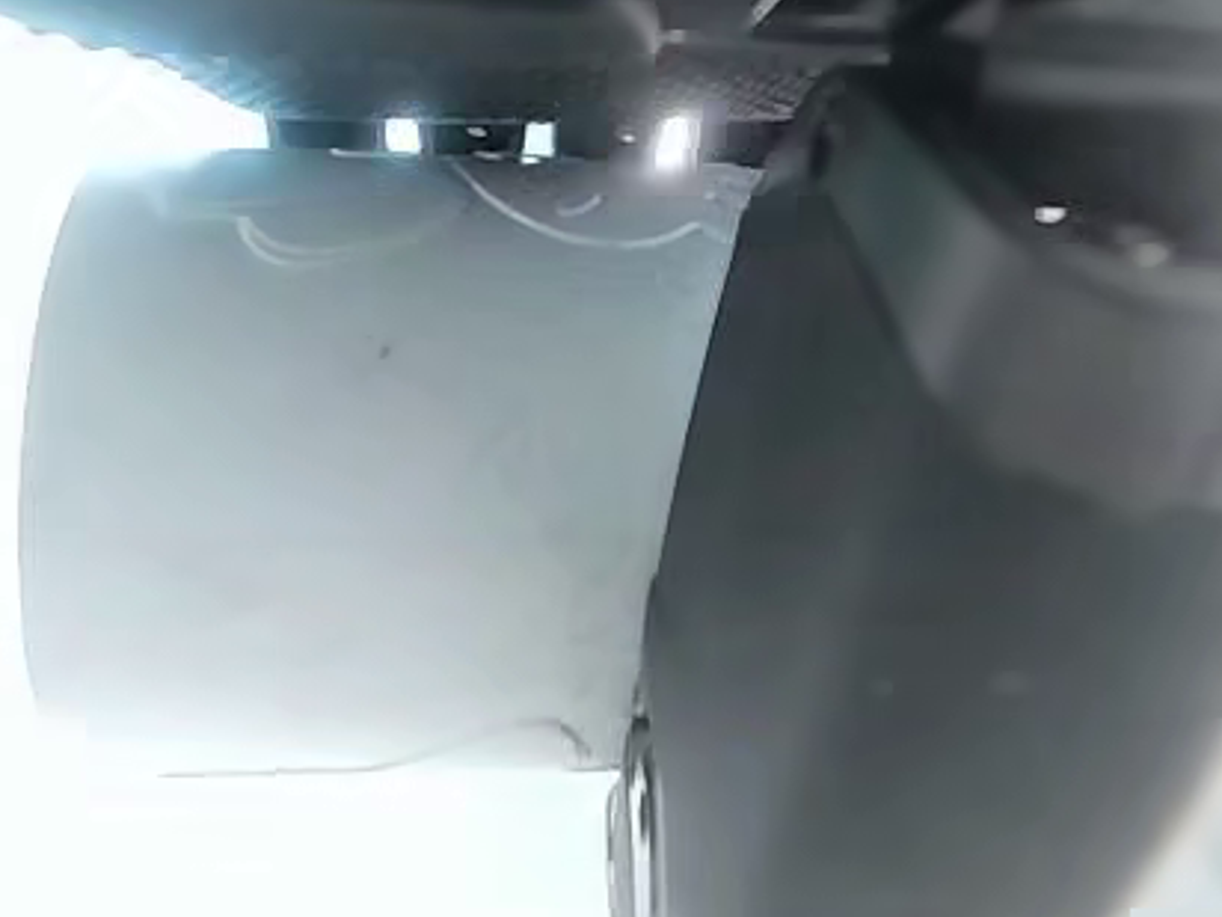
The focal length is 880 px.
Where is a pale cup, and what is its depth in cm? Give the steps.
Pixel: (378, 473)
Endpoints: (369, 765), (390, 154)
Apparent size = √((390 - 369)² + (765 - 154)²) = 611 px
Physical size ≈ 5.6 cm
Distance from the camera = focal length · physical size / apparent size = 880 · 5.6 / 611 = 8.1 cm
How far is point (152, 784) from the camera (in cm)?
8.0
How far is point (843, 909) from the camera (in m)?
0.062
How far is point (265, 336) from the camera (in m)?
0.077
